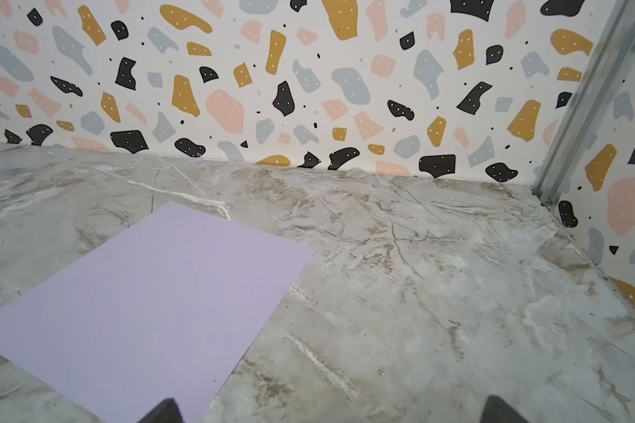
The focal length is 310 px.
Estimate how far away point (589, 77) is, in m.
0.393
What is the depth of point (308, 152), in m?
0.491
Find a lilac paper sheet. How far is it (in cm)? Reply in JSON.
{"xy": [139, 328], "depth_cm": 23.6}
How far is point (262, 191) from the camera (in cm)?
40.2
